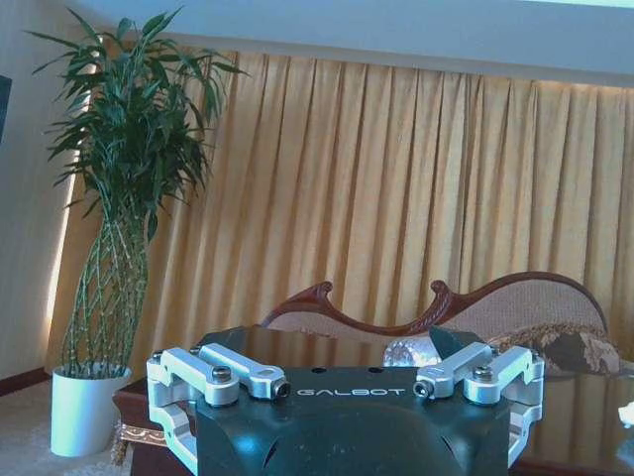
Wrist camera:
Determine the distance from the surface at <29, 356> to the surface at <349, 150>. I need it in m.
2.37 metres
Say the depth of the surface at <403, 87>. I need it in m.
2.54 metres
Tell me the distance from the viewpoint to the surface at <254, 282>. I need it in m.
2.49 metres
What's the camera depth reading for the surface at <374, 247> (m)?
2.47 metres
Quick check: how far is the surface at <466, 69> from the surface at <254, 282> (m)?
1.92 metres
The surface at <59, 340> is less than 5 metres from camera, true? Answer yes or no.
Yes
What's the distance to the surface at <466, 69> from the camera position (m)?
2.48 metres
